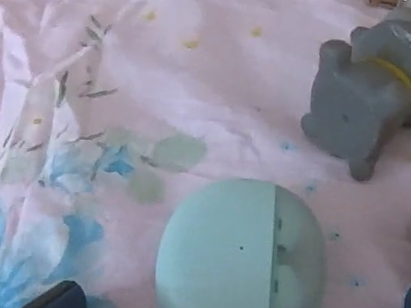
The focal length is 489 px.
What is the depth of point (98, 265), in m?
0.154
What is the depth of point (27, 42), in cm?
22.2
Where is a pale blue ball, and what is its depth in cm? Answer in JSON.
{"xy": [242, 268], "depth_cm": 13.5}
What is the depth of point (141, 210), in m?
0.169
